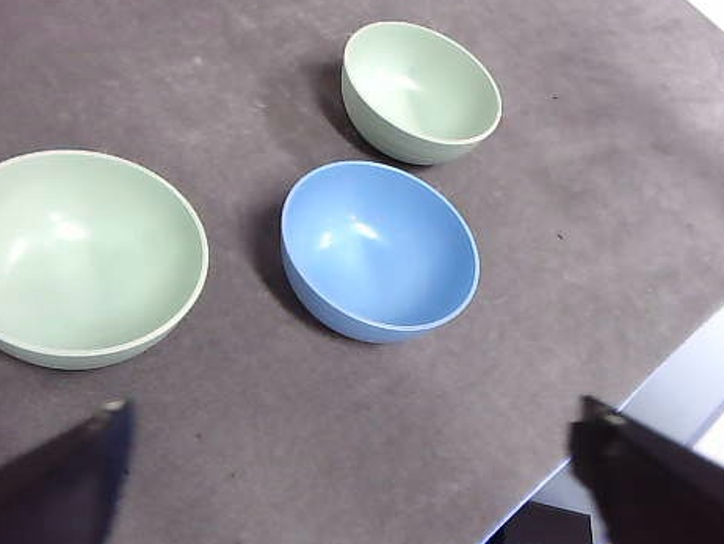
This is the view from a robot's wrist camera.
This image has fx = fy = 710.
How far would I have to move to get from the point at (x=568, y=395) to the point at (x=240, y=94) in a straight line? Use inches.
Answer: ~13.6 in
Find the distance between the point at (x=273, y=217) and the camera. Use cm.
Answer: ~51.9 cm
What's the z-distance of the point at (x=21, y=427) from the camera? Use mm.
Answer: ~379 mm
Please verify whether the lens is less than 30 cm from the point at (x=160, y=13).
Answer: no
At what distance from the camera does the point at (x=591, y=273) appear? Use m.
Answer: ~0.596 m
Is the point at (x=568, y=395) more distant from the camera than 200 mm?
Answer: yes
